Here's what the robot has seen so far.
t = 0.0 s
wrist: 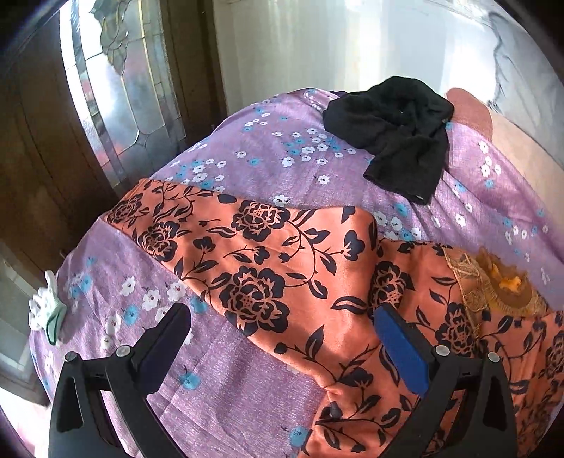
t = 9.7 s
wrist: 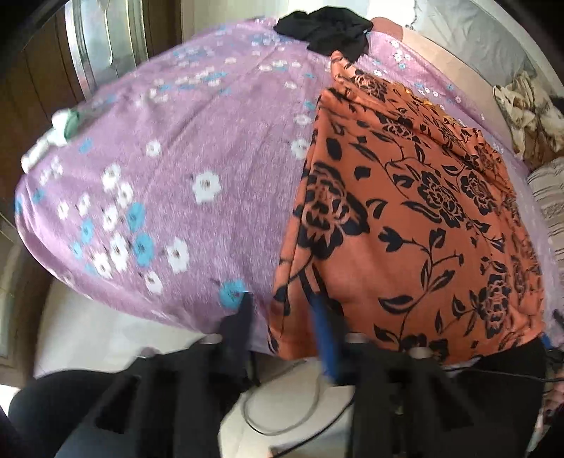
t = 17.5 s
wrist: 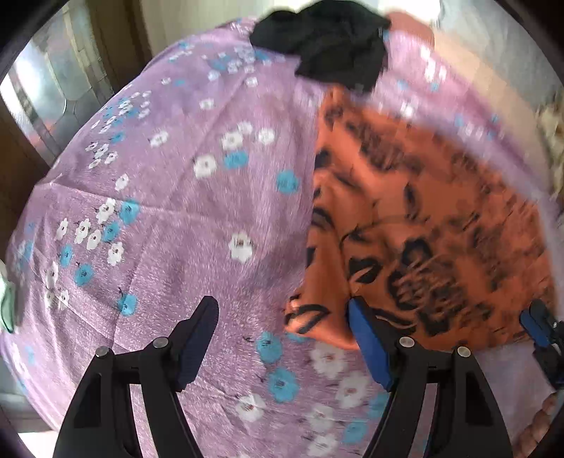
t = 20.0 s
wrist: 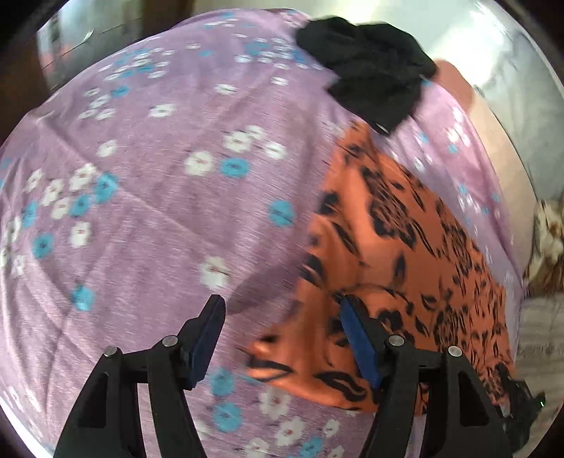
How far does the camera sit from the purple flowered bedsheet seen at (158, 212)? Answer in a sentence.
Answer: From the lens, the purple flowered bedsheet seen at (158, 212) is about 14.0 centimeters away.
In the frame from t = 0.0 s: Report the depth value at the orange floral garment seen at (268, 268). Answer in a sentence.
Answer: Relative to the camera, the orange floral garment seen at (268, 268) sits at a depth of 23.0 centimeters.
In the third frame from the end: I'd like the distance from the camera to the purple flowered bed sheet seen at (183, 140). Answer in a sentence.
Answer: The purple flowered bed sheet seen at (183, 140) appears at a camera distance of 17.2 centimeters.
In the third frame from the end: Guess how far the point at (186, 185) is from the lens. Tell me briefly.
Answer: The point at (186, 185) sits 15.0 centimeters from the camera.
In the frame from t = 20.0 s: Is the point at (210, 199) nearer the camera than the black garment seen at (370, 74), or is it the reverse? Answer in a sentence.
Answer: For the point at (210, 199) versus the black garment seen at (370, 74), closer to the camera is the point at (210, 199).
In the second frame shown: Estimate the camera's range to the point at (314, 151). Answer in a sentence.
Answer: The camera sees the point at (314, 151) at a depth of 16.4 centimeters.
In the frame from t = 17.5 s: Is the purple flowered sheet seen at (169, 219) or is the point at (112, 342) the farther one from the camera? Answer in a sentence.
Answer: Between the purple flowered sheet seen at (169, 219) and the point at (112, 342), the object deeper in the scene is the purple flowered sheet seen at (169, 219).
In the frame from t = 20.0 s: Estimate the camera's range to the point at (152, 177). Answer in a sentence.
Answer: The point at (152, 177) has a depth from the camera of 14.6 centimeters.
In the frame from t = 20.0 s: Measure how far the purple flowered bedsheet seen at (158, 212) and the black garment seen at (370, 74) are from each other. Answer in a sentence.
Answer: From the purple flowered bedsheet seen at (158, 212) to the black garment seen at (370, 74) it is 35.8 centimeters.
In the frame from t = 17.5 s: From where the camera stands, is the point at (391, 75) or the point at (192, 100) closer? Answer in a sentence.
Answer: Between the point at (391, 75) and the point at (192, 100), the lens is nearest to the point at (192, 100).
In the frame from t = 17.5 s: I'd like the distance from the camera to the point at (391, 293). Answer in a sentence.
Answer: The point at (391, 293) lies at roughly 12.9 centimeters from the camera.
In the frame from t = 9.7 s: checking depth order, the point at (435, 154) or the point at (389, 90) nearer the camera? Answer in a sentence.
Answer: Measured from the camera, the closer of the point at (435, 154) and the point at (389, 90) is the point at (435, 154).
